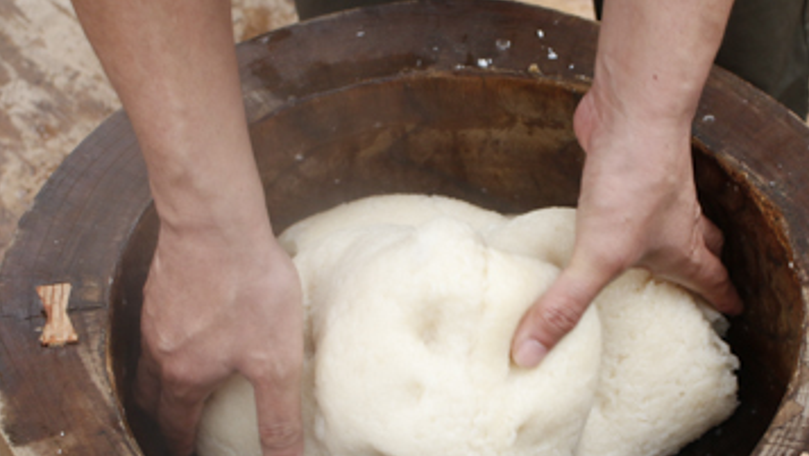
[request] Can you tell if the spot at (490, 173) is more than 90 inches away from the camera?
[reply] nope
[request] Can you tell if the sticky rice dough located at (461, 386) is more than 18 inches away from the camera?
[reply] yep
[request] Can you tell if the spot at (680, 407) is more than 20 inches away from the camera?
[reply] yep
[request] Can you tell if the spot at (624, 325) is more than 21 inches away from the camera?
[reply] yep
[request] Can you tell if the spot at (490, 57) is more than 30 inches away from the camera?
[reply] yep
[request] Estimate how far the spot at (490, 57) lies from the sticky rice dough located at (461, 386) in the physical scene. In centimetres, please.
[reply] 26.9 centimetres
